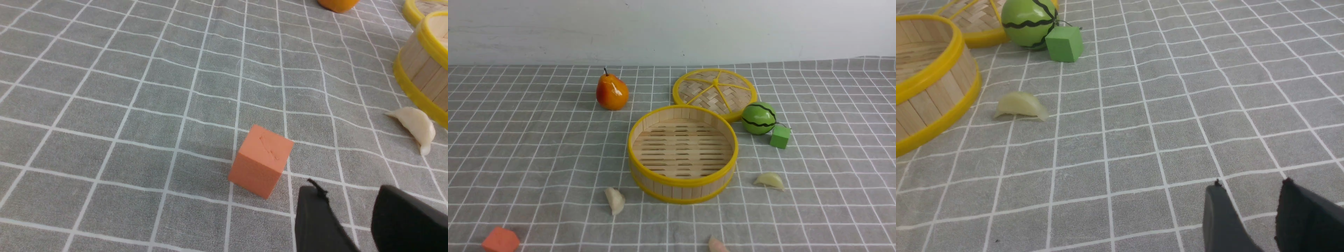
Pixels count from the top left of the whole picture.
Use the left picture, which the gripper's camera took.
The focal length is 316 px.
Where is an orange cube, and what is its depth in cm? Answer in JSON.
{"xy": [262, 161], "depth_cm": 22.2}
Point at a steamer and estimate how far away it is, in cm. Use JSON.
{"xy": [425, 66], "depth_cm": 37.8}
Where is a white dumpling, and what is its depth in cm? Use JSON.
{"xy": [416, 126], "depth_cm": 34.1}
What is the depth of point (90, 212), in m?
0.211
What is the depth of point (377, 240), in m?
0.112
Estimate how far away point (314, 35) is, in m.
0.456
